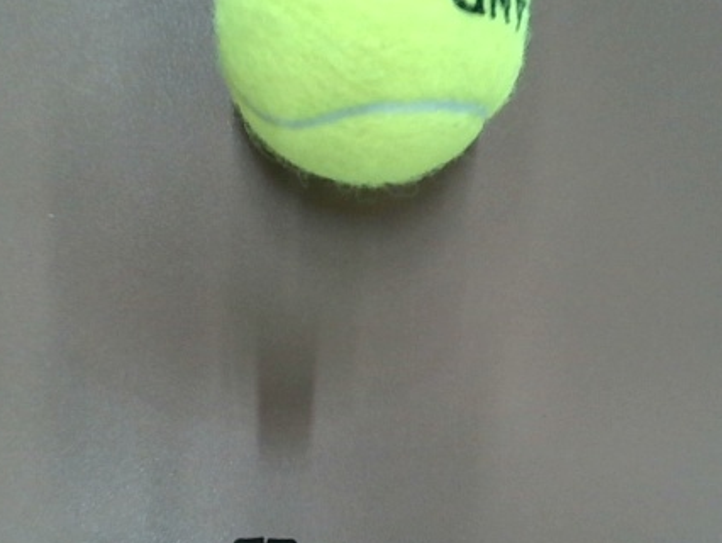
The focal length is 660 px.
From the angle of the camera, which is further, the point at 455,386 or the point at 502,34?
the point at 455,386

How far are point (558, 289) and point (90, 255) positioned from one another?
13.3 centimetres

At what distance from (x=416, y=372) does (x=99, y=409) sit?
9.1 cm

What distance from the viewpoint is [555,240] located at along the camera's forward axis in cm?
19.7

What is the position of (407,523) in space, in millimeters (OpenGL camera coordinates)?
(14, -77, -197)

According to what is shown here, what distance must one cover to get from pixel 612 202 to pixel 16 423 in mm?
181

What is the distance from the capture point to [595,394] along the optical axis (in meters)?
0.204

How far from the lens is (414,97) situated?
131mm

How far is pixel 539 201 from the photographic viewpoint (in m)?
0.194

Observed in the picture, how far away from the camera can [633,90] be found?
0.196m

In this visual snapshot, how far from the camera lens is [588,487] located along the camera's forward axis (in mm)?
207

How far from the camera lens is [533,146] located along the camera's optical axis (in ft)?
0.631

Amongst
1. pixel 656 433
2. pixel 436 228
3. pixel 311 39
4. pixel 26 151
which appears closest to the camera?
pixel 311 39

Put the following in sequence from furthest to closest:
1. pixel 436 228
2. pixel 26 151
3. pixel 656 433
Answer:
pixel 656 433 → pixel 436 228 → pixel 26 151

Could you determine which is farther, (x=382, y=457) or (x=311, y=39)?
(x=382, y=457)

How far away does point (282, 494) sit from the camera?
188 millimetres

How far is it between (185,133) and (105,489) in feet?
0.335

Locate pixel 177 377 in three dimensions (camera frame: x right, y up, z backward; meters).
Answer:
(-0.052, -0.030, -0.179)

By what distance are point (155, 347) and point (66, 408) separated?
3.0cm

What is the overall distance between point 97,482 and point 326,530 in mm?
69

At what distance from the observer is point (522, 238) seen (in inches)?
7.66

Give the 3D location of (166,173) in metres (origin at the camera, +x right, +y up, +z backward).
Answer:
(-0.052, 0.026, -0.173)

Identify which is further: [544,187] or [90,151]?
[544,187]
